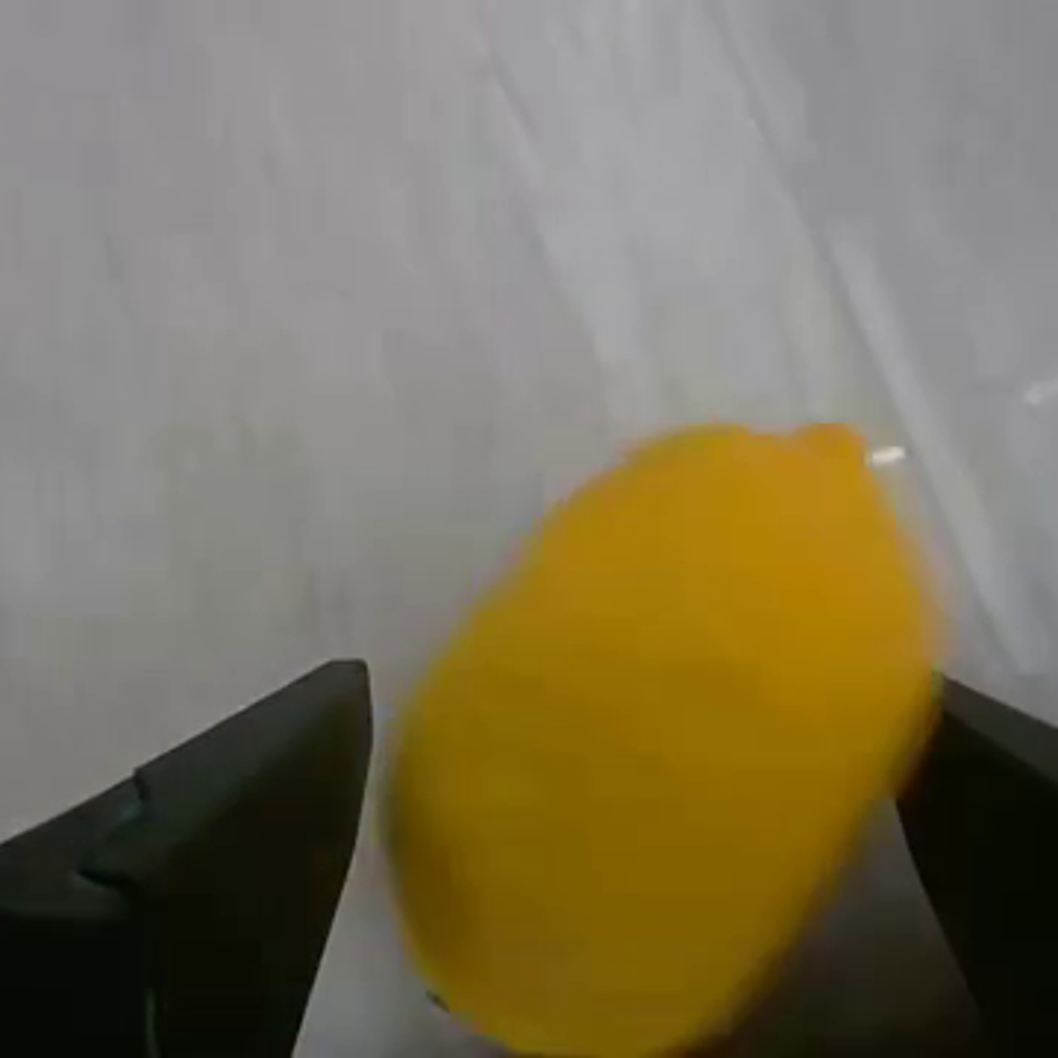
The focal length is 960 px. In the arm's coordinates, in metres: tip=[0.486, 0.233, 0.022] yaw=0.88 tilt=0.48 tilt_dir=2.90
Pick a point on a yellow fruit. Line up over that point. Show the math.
Yellow fruit: pixel (665, 733)
Where the gripper would land: (636, 698)
Error right in the image ≈ 0.005 m
Error up in the image ≈ -0.001 m
Image right, in the arm's axes = (cos(yaw), sin(yaw)) = (cos(0.88), sin(0.88)) = (0.637, 0.771)
Image up, in the arm's axes = (-sin(yaw), cos(yaw)) = (-0.771, 0.637)
Move = error right × image right + error up × image up = 0.005 × (0.637, 0.771) + (-0.001) × (-0.771, 0.637) = (0.004, 0.003) m
New position = tip + move = (0.486, 0.233) + (0.004, 0.003) = (0.490, 0.236) m
Distance to move = √(0.004² + 0.003²) = 0.005 m
Lined up already (within 0.02 m)? 0.005 < 0.02, so yes
